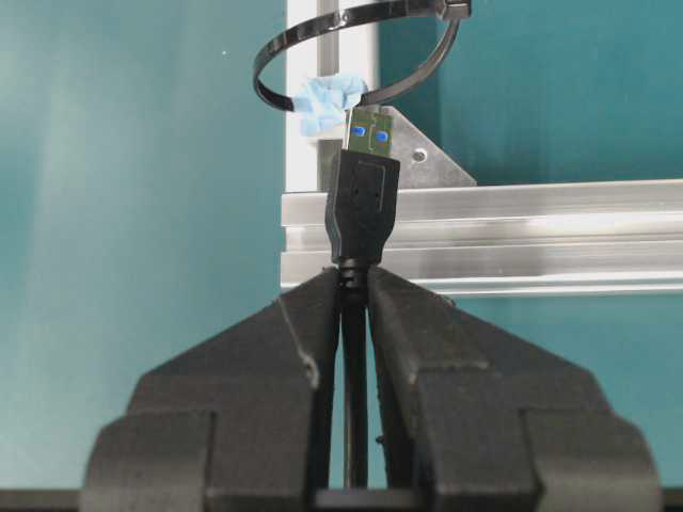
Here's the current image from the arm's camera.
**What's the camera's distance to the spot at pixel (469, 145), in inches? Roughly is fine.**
approx. 10 in

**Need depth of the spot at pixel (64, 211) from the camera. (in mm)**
approx. 256 mm

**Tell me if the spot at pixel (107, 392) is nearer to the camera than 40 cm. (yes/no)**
yes

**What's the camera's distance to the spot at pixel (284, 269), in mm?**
approx. 211 mm

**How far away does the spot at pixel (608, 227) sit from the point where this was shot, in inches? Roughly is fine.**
approx. 8 in

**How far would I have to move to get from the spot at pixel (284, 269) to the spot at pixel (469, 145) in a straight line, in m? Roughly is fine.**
approx. 0.09 m

